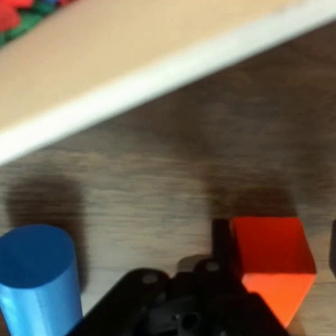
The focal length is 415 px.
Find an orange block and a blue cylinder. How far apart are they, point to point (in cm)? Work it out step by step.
Orange block: at (274, 247), depth: about 15.8 cm
Blue cylinder: at (34, 292), depth: about 14.0 cm
Offset across the image: about 8.5 cm
Depth offset = 15.8 - 14.0 = 1.8 cm
Distance = sqrt(offset across the image^2 + depth offset^2) = sqrt(8.5^2 + 1.8^2) = 8.7 cm
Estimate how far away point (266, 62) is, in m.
0.123
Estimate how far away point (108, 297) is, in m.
0.110
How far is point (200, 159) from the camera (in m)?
0.147
